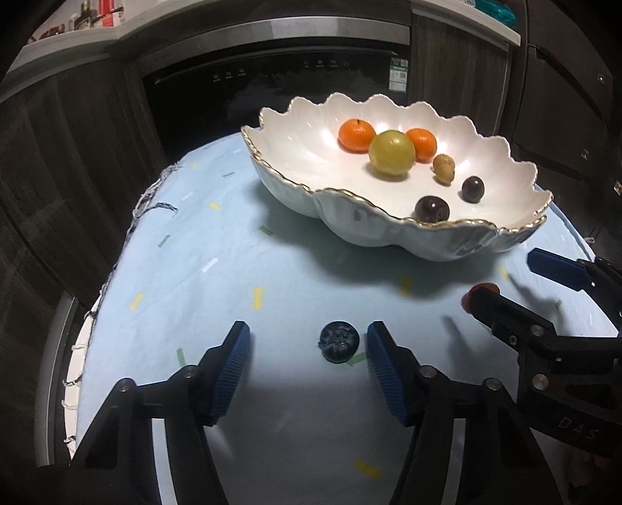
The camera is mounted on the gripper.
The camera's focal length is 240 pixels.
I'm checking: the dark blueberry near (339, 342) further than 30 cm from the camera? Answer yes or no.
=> No
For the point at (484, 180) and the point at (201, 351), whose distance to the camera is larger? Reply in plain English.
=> The point at (484, 180), it's more distant.
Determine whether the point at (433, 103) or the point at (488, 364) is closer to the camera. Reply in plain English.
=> The closer one is the point at (488, 364).
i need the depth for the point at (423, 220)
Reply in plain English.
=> Roughly 16.4 cm from the viewpoint.
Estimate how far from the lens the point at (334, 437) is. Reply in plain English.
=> Maybe 9.2 cm.
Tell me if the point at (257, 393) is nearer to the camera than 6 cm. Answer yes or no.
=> No
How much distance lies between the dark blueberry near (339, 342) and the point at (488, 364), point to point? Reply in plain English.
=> Best guess: 9.7 cm.
